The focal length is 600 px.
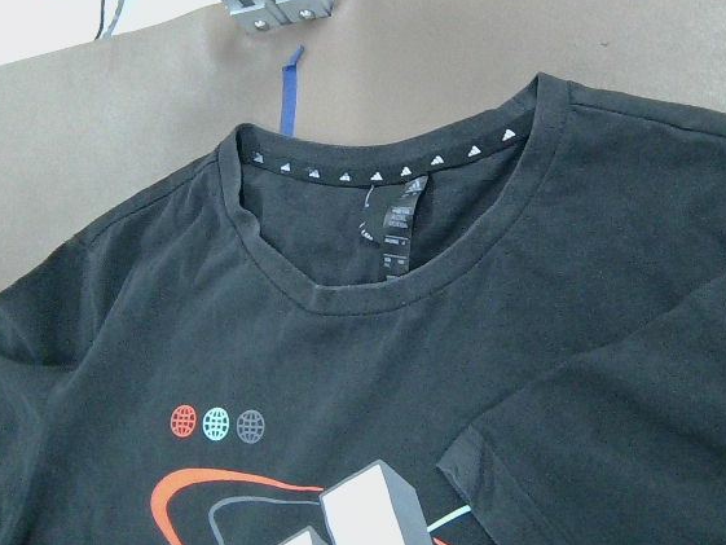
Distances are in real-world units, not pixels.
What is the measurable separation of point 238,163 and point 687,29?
0.25 metres

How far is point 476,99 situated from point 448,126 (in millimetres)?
25

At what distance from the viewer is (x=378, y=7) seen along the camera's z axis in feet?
1.18

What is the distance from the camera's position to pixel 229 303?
13.81 inches

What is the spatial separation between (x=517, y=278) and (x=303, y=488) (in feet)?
0.50

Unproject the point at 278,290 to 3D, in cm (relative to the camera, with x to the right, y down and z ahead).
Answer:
(-4.7, 1.0, 33.8)

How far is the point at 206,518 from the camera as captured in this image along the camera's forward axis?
12.85 inches

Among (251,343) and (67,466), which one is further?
(67,466)

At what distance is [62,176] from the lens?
0.44m

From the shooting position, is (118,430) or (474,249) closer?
(474,249)

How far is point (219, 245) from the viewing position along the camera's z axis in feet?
1.19

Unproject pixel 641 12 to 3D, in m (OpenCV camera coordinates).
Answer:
(0.142, -0.133, 0.298)

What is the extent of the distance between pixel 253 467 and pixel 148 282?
0.13 metres

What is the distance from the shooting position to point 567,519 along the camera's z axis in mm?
254

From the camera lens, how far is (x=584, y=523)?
0.824ft

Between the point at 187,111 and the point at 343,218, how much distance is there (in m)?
0.15

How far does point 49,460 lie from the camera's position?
36.8 centimetres

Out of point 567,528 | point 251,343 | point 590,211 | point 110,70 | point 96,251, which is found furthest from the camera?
point 110,70

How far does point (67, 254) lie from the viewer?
405mm

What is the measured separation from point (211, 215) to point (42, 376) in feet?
0.48

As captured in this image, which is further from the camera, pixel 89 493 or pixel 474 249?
pixel 89 493

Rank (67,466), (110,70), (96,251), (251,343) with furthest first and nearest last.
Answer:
1. (110,70)
2. (96,251)
3. (67,466)
4. (251,343)

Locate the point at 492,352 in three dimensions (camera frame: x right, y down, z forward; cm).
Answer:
(6.2, 3.9, 28.7)
